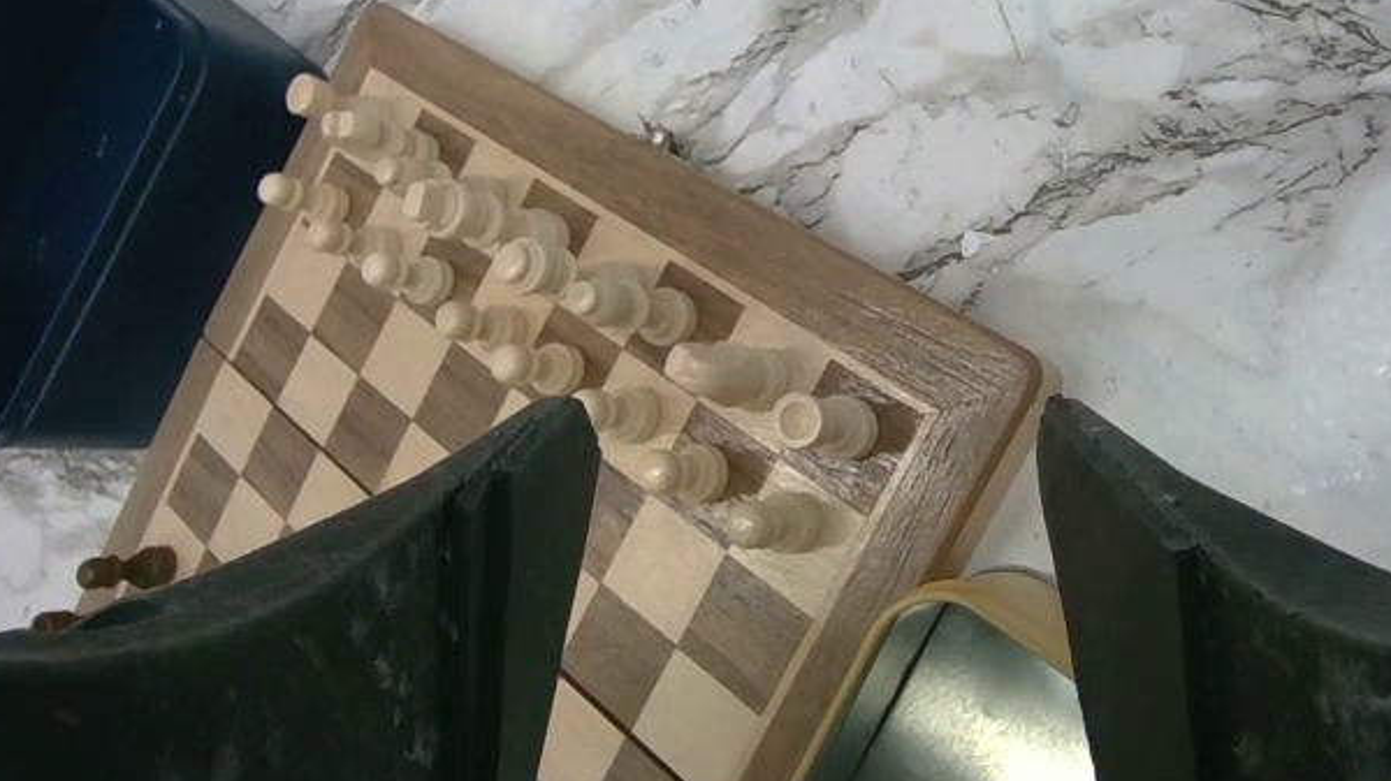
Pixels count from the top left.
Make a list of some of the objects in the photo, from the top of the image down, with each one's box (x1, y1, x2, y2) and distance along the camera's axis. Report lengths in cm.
- light wooden chess piece: [285, 74, 385, 121], 32.8 cm
- light wooden chess piece: [320, 111, 438, 160], 31.7 cm
- light wooden chess piece: [373, 155, 452, 197], 31.7 cm
- light wooden chess piece: [257, 171, 350, 220], 34.8 cm
- light wooden chess piece: [304, 220, 401, 262], 34.5 cm
- light wooden chess piece: [491, 236, 577, 297], 25.7 cm
- light wooden chess piece: [359, 253, 454, 306], 32.3 cm
- light wooden chess piece: [561, 278, 696, 345], 28.0 cm
- light wooden chess piece: [434, 299, 526, 348], 29.2 cm
- light wooden chess piece: [665, 343, 791, 410], 24.7 cm
- light wooden chess piece: [487, 343, 584, 396], 29.5 cm
- light wooden chess piece: [577, 387, 661, 443], 27.8 cm
- light wooden chess piece: [772, 394, 879, 459], 23.8 cm
- light wooden chess piece: [642, 443, 728, 503], 26.0 cm
- light wooden chess piece: [726, 494, 823, 554], 24.8 cm

